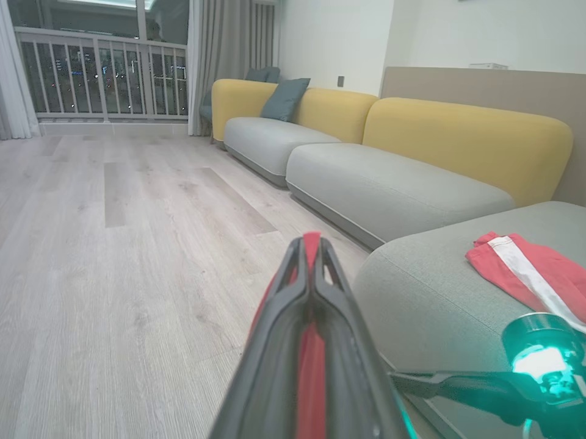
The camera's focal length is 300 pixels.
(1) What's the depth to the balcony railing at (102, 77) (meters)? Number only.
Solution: 3.468
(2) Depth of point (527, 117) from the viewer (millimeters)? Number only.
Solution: 1277
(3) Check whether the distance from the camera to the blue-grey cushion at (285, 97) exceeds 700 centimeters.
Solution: nope
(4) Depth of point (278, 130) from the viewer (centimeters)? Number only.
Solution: 226.4
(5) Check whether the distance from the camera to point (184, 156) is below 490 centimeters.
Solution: yep
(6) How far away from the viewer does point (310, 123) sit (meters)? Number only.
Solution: 2.700
